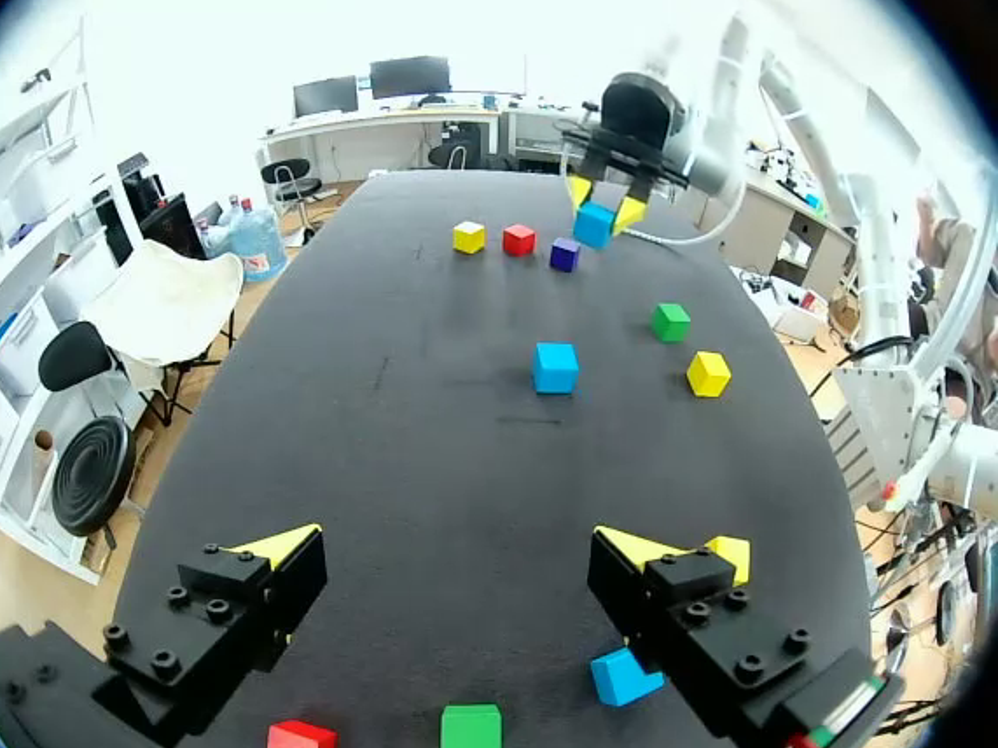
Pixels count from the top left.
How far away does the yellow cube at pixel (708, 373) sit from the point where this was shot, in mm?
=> Approx. 275 mm.
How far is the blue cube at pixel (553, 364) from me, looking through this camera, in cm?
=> Approx. 28.3 cm.
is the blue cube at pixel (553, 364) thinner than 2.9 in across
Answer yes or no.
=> Yes.
